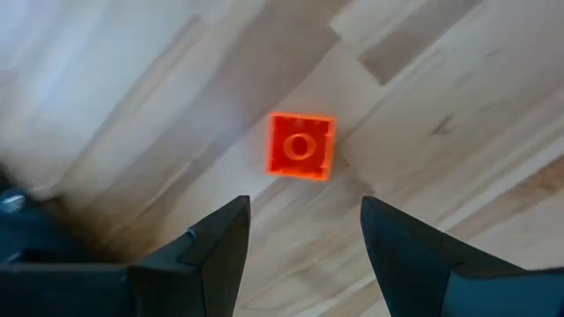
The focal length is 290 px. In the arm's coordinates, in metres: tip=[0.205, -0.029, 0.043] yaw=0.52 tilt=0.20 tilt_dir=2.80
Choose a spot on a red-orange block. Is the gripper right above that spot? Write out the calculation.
Red-orange block: at (302, 133)
Going straight down, the gripper lands at: (314, 183)
Gap right in the image ≈ -0.006 m
Gap up in the image ≈ 0.025 m
Image right, in the arm's axes = (cos(yaw), sin(yaw)) = (cos(0.52), sin(0.52)) = (0.868, 0.497)
Image up, in the arm's axes = (-sin(yaw), cos(yaw)) = (-0.497, 0.868)
Move = gap right · image right + gap up · image up = -0.006 · (0.868, 0.497) + 0.025 · (-0.497, 0.868) = (-0.018, 0.019) m
Goal = tip + move = (0.205, -0.029) + (-0.018, 0.019) = (0.187, -0.010) m
Distance to move = √((-0.018)² + 0.019²) = 0.026 m
Lined up (within 0.02 m)? 0.026 ≥ 0.02, so no
